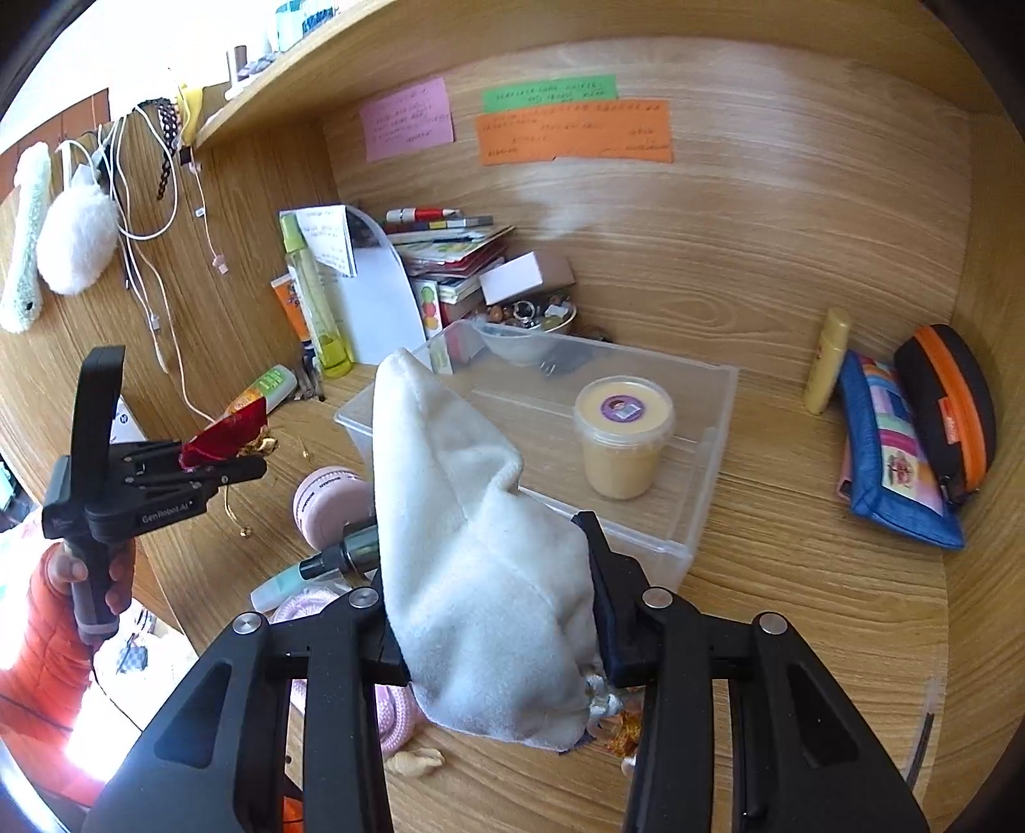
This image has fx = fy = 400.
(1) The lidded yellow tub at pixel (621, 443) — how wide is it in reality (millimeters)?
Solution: about 61mm
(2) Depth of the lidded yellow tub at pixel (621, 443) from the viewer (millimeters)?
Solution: about 230mm
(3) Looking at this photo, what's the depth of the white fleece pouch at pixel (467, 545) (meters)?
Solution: about 0.079m
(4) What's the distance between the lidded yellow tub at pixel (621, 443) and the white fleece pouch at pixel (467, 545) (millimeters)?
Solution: about 170mm
